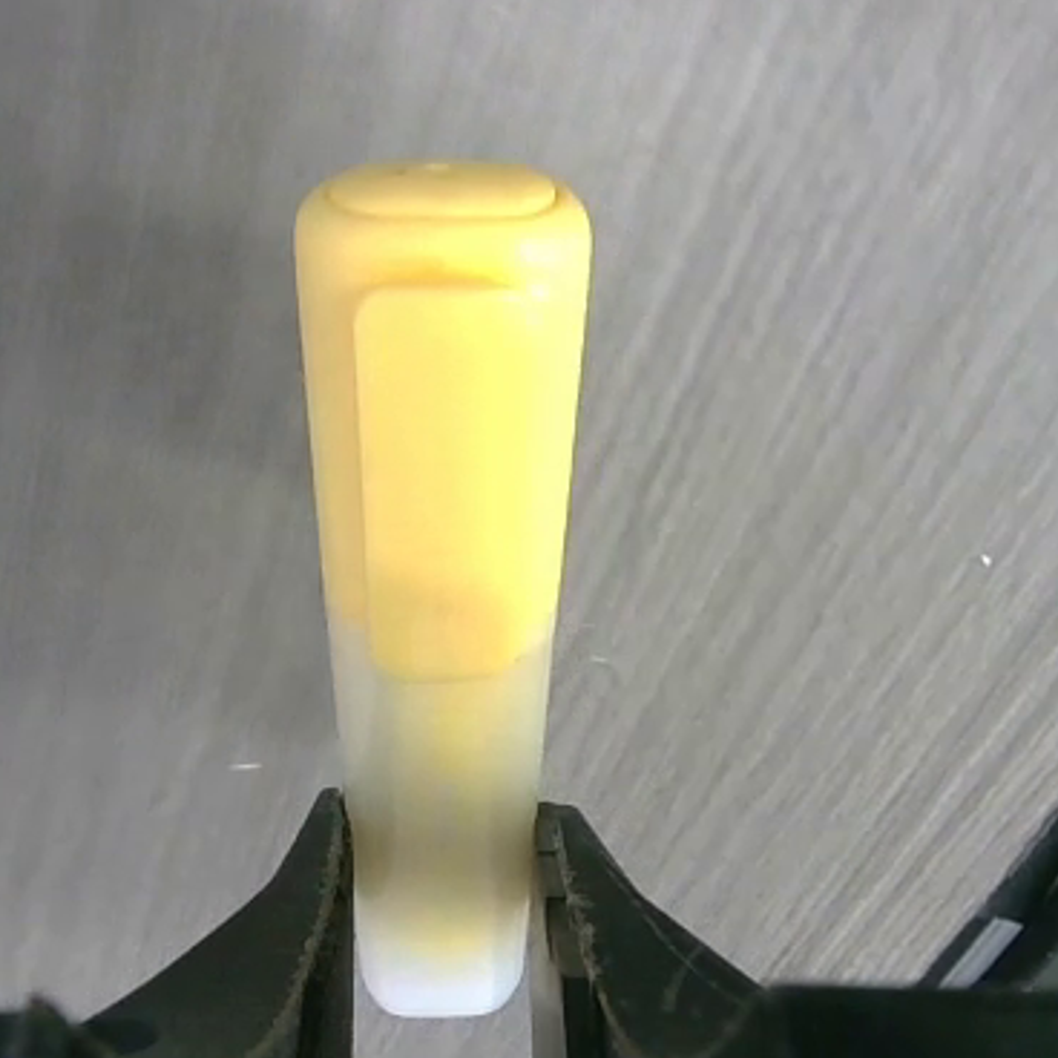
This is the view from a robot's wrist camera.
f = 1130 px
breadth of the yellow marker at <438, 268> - 2 centimeters.
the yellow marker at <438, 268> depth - 9 centimeters.
